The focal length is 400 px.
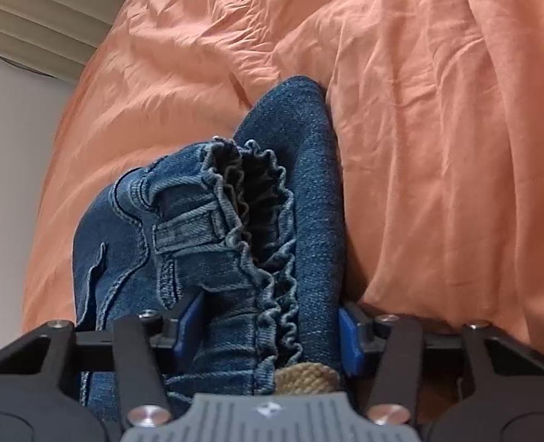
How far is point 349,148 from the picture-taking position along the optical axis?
14.7 cm

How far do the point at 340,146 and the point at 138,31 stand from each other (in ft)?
1.62

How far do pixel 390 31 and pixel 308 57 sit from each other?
5.5 centimetres

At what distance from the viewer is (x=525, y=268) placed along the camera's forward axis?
8.3 cm

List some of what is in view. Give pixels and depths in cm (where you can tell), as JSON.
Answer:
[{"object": "wrinkled orange sheet", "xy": [493, 79], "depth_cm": 10.0}, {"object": "pants", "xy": [220, 227], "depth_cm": 14.2}, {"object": "tan drawstring", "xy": [307, 376]}]

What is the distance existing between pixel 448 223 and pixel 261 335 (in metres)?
0.07

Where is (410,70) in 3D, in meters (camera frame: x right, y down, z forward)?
(0.049, -0.053, 0.132)

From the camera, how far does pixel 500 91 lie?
0.09 metres

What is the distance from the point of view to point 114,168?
1.310 ft

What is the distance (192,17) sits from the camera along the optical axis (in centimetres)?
37.4

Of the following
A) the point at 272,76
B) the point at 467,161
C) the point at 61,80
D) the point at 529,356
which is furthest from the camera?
the point at 61,80

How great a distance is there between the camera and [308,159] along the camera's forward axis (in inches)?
5.72

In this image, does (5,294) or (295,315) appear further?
(5,294)

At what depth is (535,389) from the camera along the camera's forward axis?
2.24 inches

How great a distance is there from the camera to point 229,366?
127mm

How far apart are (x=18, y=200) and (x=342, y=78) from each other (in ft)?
5.40

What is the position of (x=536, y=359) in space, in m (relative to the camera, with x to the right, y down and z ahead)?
(0.059, 0.032, 0.073)

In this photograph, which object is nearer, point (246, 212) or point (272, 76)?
point (246, 212)
